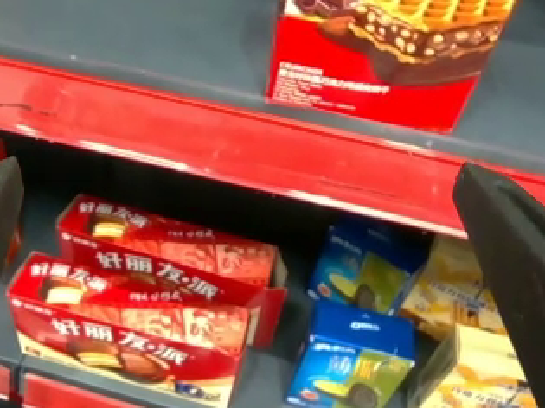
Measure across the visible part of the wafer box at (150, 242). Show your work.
Physical size: about 25.9 cm
Opposite edges: (69, 205), (283, 304)
Size in pixels = sqrt((283 - 69)^2 + (304 - 205)^2) = 236 px
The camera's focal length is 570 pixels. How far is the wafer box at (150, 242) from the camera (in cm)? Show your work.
Depth = focal length * physical size / size in pixels = 570 * 25.9 / 236 = 62.6 cm
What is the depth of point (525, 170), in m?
0.291
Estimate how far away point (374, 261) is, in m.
0.630
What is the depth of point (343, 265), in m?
0.662
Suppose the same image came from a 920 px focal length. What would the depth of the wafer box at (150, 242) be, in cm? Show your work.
Depth = focal length * physical size / size in pixels = 920 * 25.9 / 236 = 101.0 cm
